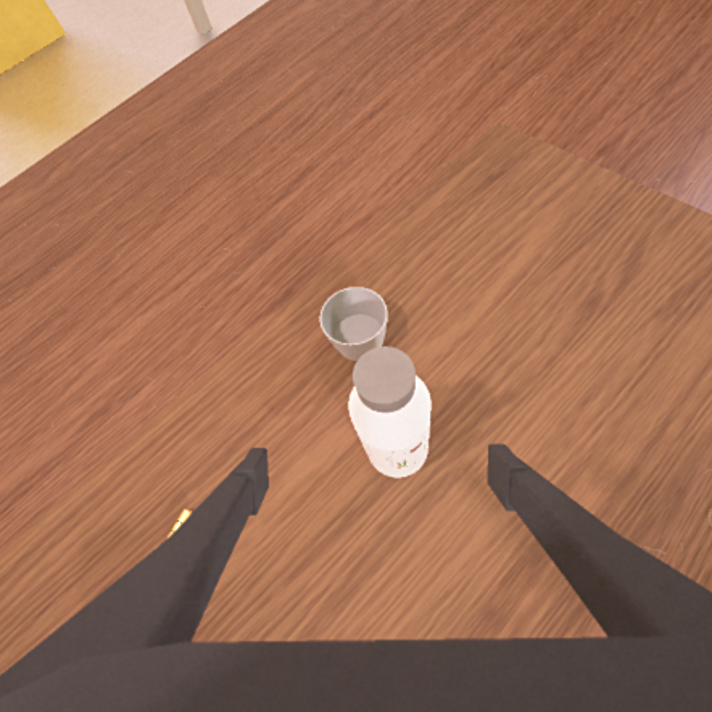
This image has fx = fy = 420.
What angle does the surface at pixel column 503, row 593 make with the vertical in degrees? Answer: 90
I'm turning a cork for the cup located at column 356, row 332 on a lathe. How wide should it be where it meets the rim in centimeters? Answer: 5.1
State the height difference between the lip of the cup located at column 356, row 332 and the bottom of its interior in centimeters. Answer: 3.2
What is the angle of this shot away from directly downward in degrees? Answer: 28
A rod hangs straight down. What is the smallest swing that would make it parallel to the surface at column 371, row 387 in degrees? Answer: 89
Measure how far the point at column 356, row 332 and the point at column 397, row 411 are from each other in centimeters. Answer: 15.7
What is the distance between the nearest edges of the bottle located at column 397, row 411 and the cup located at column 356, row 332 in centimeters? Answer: 4.8
